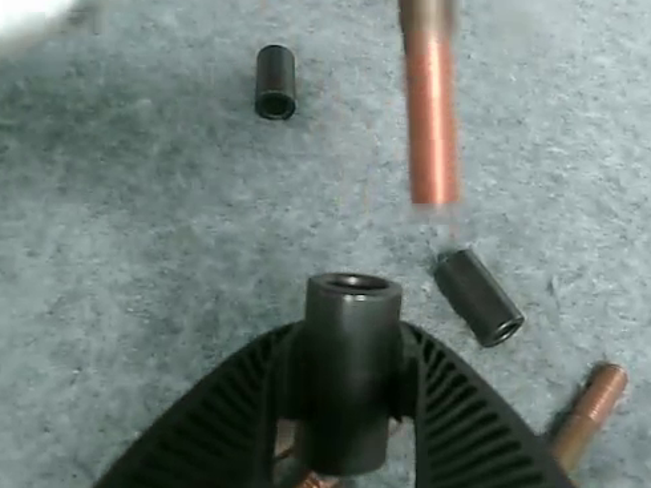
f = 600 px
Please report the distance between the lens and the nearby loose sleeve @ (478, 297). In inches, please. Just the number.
8.2

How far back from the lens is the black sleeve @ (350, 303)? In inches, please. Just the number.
4.5

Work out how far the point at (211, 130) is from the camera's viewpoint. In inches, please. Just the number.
10.3

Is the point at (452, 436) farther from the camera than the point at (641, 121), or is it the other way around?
point at (641, 121)

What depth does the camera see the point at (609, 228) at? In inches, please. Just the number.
9.8

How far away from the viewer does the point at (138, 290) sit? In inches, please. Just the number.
8.3

